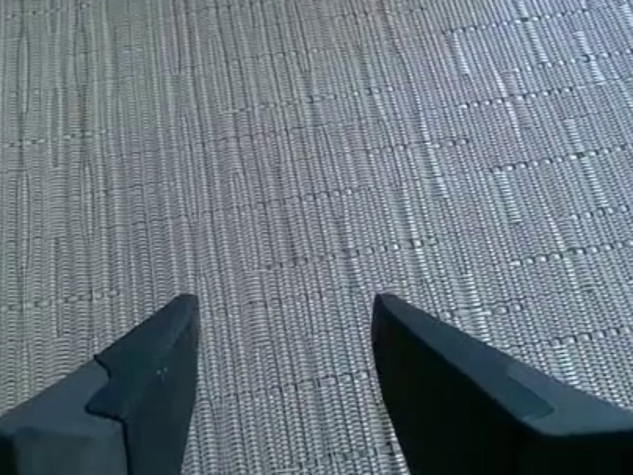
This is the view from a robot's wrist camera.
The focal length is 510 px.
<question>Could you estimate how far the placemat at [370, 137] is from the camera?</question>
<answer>17.0 cm.</answer>
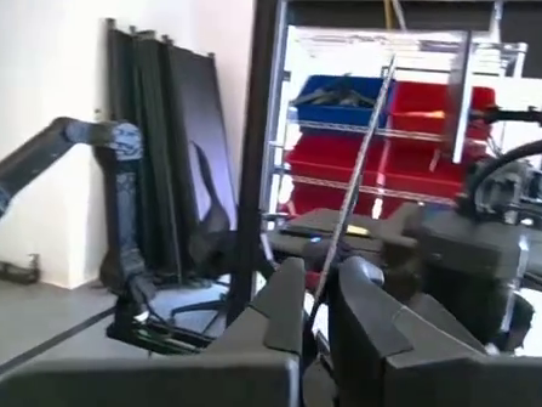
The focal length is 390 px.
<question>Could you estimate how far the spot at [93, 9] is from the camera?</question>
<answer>279.5 cm.</answer>
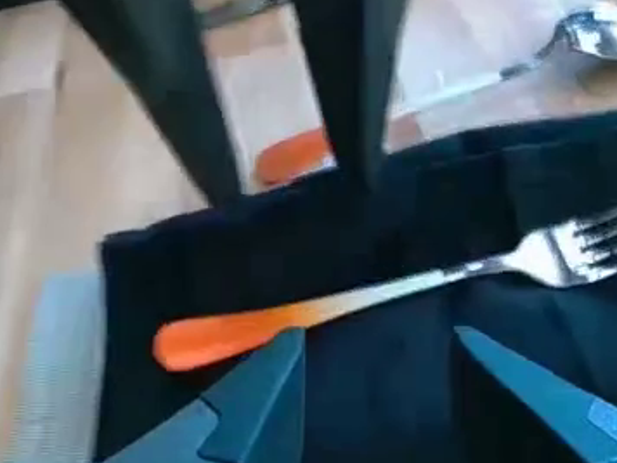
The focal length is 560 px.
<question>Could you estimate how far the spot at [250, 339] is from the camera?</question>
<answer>18.1 cm.</answer>
